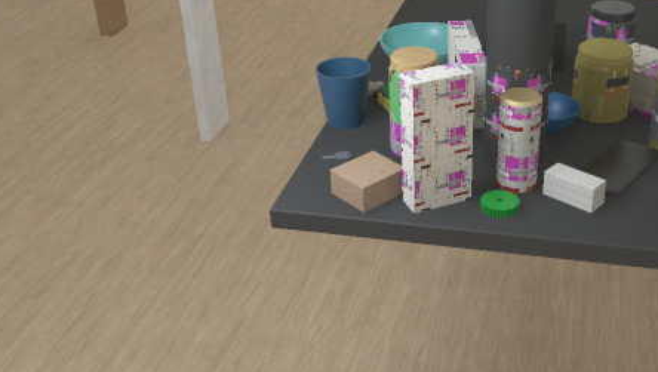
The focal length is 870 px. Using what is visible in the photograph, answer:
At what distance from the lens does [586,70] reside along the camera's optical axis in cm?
124.5

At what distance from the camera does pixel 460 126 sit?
1.061 metres

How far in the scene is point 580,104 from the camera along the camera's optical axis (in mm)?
1278

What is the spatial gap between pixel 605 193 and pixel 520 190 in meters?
0.111

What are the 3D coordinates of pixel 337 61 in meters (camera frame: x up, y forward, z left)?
(0.190, 1.328, -0.014)

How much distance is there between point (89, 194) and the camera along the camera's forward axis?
262.3cm

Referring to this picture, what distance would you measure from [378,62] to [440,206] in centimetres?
48.4

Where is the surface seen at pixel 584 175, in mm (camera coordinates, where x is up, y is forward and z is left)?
(13, 1088, -328)

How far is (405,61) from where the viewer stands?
1.151 metres

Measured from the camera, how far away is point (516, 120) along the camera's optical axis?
106.8 centimetres

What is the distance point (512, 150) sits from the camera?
1091 mm

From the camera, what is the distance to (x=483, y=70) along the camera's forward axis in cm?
124.2

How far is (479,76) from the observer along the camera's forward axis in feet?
4.092

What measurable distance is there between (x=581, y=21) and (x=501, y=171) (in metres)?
0.668

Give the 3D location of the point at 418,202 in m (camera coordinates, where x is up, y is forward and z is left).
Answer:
(-0.021, 1.095, -0.114)
